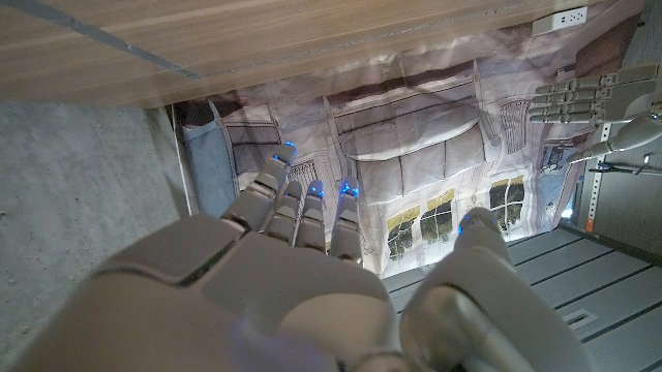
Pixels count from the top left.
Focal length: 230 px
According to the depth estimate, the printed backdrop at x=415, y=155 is 81.7 cm from the camera.
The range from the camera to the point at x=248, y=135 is 75.1 cm.
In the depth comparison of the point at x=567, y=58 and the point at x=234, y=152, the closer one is the point at x=234, y=152.
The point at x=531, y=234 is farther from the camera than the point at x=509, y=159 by 14.8 cm.
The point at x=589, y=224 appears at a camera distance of 197.8 cm.
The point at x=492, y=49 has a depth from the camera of 85.0 cm.
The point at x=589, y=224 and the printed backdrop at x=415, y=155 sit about 225.9 cm from each other.
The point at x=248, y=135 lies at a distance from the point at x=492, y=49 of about 92.9 cm.
